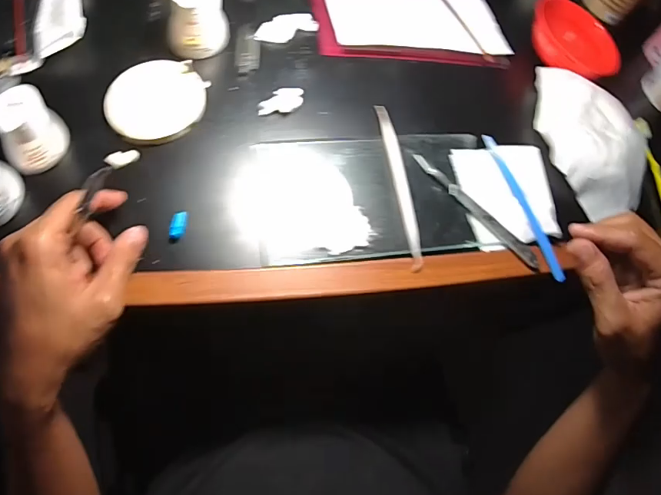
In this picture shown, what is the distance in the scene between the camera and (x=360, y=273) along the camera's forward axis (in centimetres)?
34.3

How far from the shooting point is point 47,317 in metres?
0.235

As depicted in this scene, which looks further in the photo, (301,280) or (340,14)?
(340,14)

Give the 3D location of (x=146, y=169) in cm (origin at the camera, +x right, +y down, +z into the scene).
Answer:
(-14.1, -6.0, 34.2)

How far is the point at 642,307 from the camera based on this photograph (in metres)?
0.269

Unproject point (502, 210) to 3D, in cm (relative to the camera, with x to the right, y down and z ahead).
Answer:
(14.9, -3.0, 38.6)

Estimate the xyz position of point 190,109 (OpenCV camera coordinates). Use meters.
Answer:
(-0.111, -0.111, 0.357)

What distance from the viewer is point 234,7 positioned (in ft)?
1.337

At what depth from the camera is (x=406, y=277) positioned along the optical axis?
351mm

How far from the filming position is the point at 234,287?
32.2 cm

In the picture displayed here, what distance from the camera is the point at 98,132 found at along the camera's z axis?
13.90 inches

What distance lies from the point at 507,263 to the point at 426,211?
0.084 meters

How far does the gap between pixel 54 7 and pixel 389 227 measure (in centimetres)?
38.0

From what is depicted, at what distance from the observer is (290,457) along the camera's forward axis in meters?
0.403

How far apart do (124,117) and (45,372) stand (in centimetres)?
20.9

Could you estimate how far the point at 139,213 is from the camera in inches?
13.07

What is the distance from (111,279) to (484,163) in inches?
12.50

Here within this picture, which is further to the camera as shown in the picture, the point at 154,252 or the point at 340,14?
the point at 340,14

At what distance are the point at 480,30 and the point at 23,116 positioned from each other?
1.450 feet

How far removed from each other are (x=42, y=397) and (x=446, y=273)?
0.298 metres
